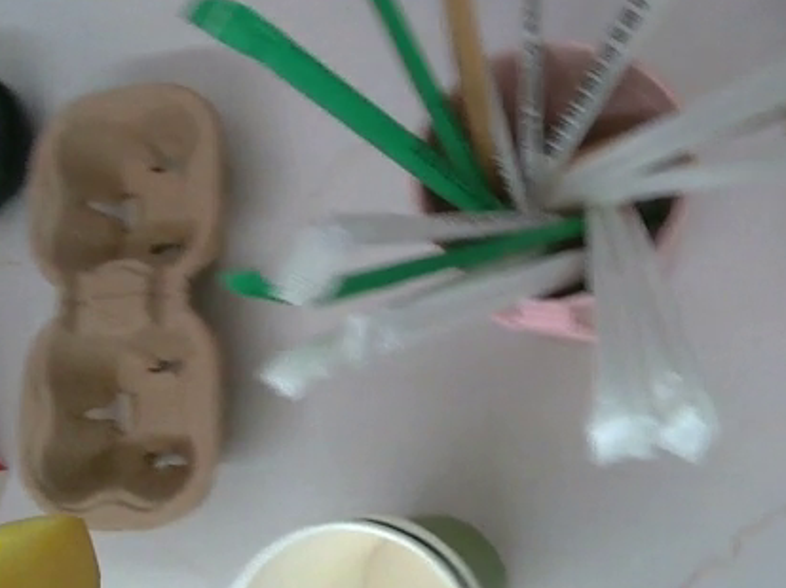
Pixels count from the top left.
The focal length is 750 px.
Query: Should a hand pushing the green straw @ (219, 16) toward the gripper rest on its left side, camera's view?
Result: Yes
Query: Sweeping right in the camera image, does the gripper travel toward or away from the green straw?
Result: Away from
